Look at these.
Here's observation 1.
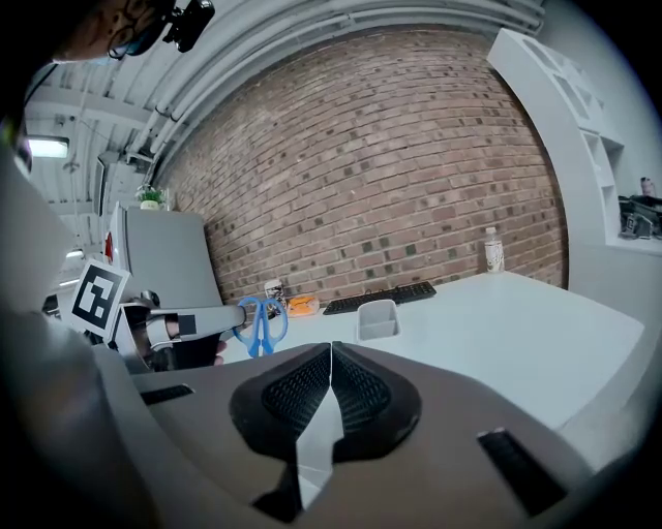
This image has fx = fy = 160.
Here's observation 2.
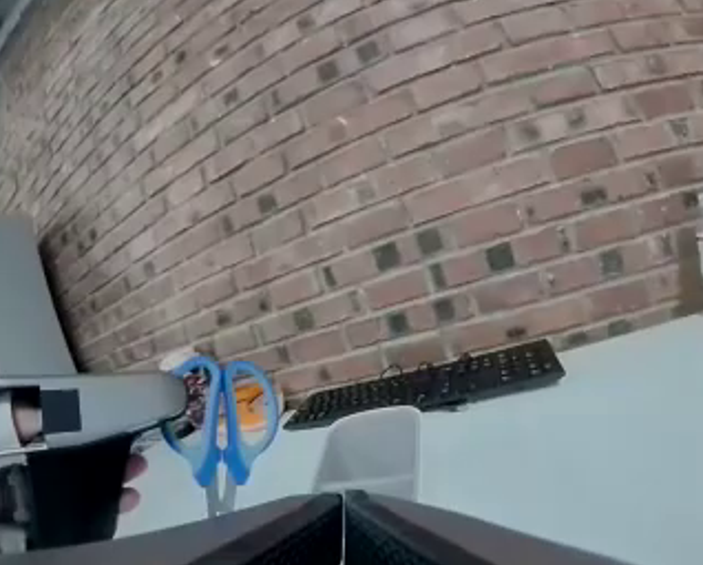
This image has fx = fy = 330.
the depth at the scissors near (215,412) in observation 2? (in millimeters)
171

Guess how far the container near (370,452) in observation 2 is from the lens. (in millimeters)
282

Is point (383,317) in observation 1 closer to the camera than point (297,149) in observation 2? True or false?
true

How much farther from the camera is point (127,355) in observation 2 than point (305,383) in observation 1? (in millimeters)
725

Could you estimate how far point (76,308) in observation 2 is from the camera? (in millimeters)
853

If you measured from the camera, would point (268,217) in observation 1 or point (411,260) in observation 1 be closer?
point (411,260) in observation 1

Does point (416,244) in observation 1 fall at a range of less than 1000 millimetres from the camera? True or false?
true

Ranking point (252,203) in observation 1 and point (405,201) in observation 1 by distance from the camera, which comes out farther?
point (252,203) in observation 1

